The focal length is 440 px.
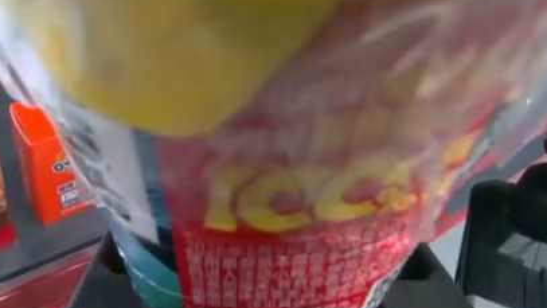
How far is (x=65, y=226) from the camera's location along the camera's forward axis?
317mm

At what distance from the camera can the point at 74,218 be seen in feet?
1.061

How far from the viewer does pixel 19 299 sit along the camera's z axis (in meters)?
0.285

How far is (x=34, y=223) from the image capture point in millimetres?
307

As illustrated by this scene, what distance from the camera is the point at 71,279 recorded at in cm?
31.1

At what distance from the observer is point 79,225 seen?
0.323 m

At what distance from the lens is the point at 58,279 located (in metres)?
0.301

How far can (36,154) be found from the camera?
25.7 cm
